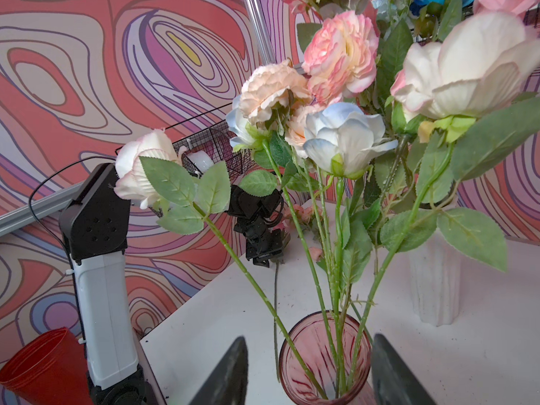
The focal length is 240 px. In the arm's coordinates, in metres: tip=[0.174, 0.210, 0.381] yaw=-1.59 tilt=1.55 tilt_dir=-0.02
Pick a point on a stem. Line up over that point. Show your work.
Stem: at (206, 219)
Spot straight below the gripper: below the picture
Gap right in the picture ~ -0.110 m
Gap up in the picture ~ 0.169 m
Picture right, in the arm's axes = (cos(yaw), sin(yaw)) = (cos(-1.59), sin(-1.59)) = (-0.019, -1.000)
Picture up, in the arm's axes = (-sin(yaw), cos(yaw)) = (1.000, -0.019)
Move = gap right * picture right + gap up * picture up = -0.110 * (-0.019, -1.000) + 0.169 * (1.000, -0.019) = (0.171, 0.107) m
Target = tip + move = (0.174, 0.210) + (0.171, 0.107) = (0.345, 0.317) m
Length of the move = sqrt(0.171**2 + 0.107**2) = 0.202 m
Lined up already (within 0.02 m)? 0.202 >= 0.02, so no
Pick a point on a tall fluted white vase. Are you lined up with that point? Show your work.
Tall fluted white vase: at (434, 258)
Spot straight below the gripper: below the picture
Gap right in the picture ~ 0.161 m
Gap up in the picture ~ 0.246 m
Picture right, in the arm's axes = (cos(yaw), sin(yaw)) = (cos(-1.59), sin(-1.59)) = (-0.019, -1.000)
Picture up, in the arm's axes = (-sin(yaw), cos(yaw)) = (1.000, -0.019)
Move = gap right * picture right + gap up * picture up = 0.161 * (-0.019, -1.000) + 0.246 * (1.000, -0.019) = (0.243, -0.166) m
Target = tip + move = (0.174, 0.210) + (0.243, -0.166) = (0.417, 0.044) m
Length of the move = sqrt(0.243**2 + (-0.166)**2) = 0.294 m
Lined up (within 0.02 m)? 0.294 >= 0.02, so no
